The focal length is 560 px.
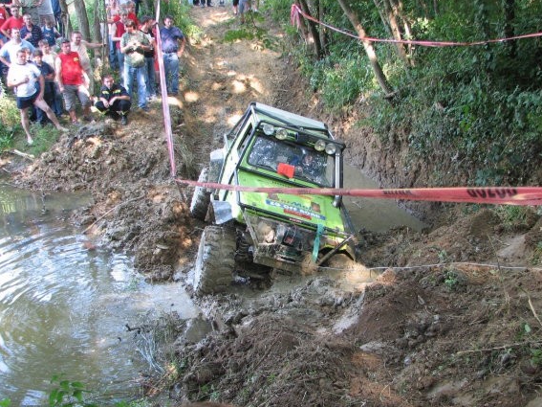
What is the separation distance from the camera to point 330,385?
3669 millimetres

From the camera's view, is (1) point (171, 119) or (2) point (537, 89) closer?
(2) point (537, 89)

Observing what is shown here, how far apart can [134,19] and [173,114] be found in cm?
211

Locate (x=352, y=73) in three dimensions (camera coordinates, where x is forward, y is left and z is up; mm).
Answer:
(12133, -1763, 2818)

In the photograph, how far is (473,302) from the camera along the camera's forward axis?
4883 mm

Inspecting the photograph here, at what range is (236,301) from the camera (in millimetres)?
6313

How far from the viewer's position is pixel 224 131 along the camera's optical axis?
13.2 meters

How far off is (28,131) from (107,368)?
7.28 metres

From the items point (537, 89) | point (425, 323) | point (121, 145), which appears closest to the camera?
point (425, 323)

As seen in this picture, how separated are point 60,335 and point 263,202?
8.70 feet

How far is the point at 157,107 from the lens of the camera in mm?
12159

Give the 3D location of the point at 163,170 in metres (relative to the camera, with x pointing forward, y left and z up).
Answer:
(10.22, 1.95, 0.59)

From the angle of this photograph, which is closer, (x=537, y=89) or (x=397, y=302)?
(x=397, y=302)

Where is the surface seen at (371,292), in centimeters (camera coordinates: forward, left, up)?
(548, -99, -88)

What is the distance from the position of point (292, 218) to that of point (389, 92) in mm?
4518

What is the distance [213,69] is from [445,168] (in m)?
8.66

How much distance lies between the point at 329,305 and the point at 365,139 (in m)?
6.06

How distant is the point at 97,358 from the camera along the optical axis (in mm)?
5431

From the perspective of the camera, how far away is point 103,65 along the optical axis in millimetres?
12852

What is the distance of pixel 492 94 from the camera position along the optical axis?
7.72 metres

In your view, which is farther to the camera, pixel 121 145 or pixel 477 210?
pixel 121 145

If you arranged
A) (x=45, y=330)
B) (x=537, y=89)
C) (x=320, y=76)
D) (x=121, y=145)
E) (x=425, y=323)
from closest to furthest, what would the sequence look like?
(x=425, y=323), (x=45, y=330), (x=537, y=89), (x=121, y=145), (x=320, y=76)

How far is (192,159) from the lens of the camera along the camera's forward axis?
35.8 ft
